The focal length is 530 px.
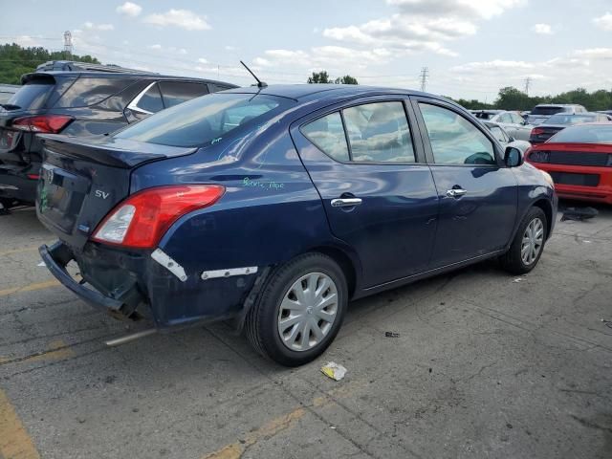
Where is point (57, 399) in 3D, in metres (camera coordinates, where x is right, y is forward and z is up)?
(-1.31, 2.77, -0.89)

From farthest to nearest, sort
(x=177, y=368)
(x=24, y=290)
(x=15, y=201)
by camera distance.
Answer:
(x=15, y=201), (x=24, y=290), (x=177, y=368)

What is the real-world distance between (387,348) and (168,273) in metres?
1.64

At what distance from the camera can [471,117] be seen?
4434 millimetres

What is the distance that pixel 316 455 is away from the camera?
2424 mm

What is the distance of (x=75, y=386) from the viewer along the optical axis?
289cm

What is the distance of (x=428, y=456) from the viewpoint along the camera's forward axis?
2.45m

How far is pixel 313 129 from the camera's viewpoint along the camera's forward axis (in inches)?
125

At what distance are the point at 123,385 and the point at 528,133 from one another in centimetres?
1859

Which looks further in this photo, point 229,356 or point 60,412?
point 229,356

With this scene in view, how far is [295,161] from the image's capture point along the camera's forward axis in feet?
9.94

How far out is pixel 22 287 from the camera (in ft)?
14.0

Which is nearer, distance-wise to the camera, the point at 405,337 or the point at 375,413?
the point at 375,413

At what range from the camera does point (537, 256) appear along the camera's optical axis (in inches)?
204

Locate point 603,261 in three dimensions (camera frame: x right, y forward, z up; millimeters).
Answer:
(3238, 5715, -348)

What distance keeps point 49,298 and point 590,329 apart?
4.10 meters

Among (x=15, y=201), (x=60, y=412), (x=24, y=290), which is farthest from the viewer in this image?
(x=15, y=201)

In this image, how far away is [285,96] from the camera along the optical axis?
3.38m

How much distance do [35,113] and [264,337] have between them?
13.7 ft

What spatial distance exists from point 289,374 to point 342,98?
1.77 m

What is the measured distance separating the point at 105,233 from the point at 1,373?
1.13 m

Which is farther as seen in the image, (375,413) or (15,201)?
(15,201)

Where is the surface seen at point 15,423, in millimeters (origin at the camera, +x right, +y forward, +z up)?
(-1410, 2555, -941)
